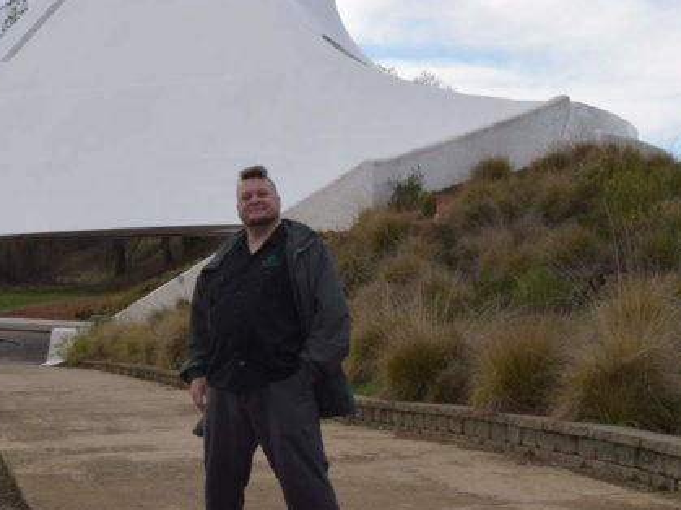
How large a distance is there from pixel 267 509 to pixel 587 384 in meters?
2.32

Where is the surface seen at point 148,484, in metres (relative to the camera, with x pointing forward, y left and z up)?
(7.37, 1.04, -1.25)

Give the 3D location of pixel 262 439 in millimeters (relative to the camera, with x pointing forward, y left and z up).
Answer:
(4609, 264, -623)

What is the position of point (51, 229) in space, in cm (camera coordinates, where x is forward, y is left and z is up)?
(2082, 446, 39)

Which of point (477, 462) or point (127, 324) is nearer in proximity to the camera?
point (477, 462)

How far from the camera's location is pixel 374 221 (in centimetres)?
1667

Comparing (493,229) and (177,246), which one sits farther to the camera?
(177,246)

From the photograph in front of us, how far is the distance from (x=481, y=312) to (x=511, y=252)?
2.39 m

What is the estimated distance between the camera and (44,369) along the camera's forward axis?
17.8 meters

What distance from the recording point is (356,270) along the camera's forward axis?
15329 millimetres

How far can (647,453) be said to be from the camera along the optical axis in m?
7.14

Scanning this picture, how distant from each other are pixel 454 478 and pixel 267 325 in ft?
10.5

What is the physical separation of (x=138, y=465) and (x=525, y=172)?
11.5m

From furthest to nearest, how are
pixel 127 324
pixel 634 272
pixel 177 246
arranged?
pixel 177 246, pixel 127 324, pixel 634 272

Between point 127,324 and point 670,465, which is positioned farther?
point 127,324

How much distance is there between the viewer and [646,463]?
23.5ft

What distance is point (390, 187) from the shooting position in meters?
18.9

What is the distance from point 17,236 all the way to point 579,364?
1464 centimetres

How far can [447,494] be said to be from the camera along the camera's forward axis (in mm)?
6939

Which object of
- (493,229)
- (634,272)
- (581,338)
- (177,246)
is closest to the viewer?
(581,338)

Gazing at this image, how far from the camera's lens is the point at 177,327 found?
15.3 metres

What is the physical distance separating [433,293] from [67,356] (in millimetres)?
7501

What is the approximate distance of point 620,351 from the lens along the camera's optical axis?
7.83 meters
